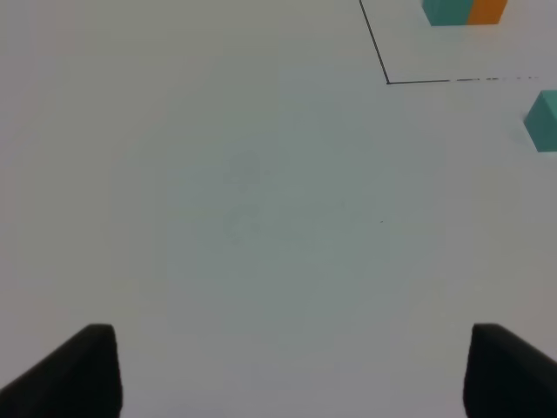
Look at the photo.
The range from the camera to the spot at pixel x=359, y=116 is 510 mm.
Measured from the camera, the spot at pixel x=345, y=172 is 463 mm away.
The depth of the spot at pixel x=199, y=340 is 357 mm.
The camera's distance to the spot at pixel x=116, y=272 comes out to 388 mm.
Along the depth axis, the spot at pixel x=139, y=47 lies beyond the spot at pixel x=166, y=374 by 217 mm.
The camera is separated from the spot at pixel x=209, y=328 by 363 mm.
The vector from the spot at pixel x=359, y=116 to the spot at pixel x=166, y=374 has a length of 299 mm.
